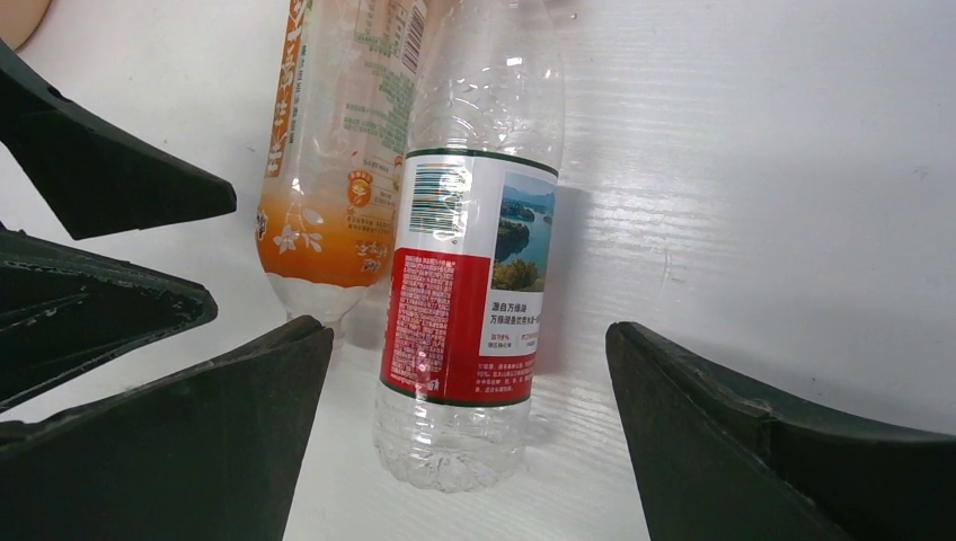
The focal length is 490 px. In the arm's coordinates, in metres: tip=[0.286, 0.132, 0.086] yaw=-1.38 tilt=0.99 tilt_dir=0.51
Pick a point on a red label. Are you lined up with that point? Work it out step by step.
Red label: at (436, 371)
Going straight down, the gripper lands at: (499, 323)
Error right in the picture ≈ -0.020 m
Error up in the picture ≈ -0.018 m
Picture right, in the arm's axes = (cos(yaw), sin(yaw)) = (cos(-1.38), sin(-1.38)) = (0.190, -0.982)
Picture up, in the arm's axes = (-sin(yaw), cos(yaw)) = (0.982, 0.190)
Move = error right · picture right + error up · picture up = -0.020 · (0.190, -0.982) + (-0.018) · (0.982, 0.190) = (-0.021, 0.016) m
Goal = tip + move = (0.286, 0.132) + (-0.021, 0.016) = (0.265, 0.148) m
Distance to move = √((-0.021)² + 0.016²) = 0.026 m
Lined up (within 0.02 m)? 0.026 ≥ 0.02, so no
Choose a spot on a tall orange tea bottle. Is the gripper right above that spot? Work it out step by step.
Tall orange tea bottle: at (353, 38)
Going straight down, the gripper lands at: (499, 323)
Error right in the picture ≈ -0.070 m
Error up in the picture ≈ 0.119 m
Picture right, in the arm's axes = (cos(yaw), sin(yaw)) = (cos(-1.38), sin(-1.38)) = (0.190, -0.982)
Picture up, in the arm's axes = (-sin(yaw), cos(yaw)) = (0.982, 0.190)
Move = error right · picture right + error up · picture up = -0.070 · (0.190, -0.982) + 0.119 · (0.982, 0.190) = (0.104, 0.091) m
Goal = tip + move = (0.286, 0.132) + (0.104, 0.091) = (0.390, 0.223) m
Distance to move = √(0.104² + 0.091²) = 0.138 m
Lined up (within 0.02 m)? 0.138 ≥ 0.02, so no
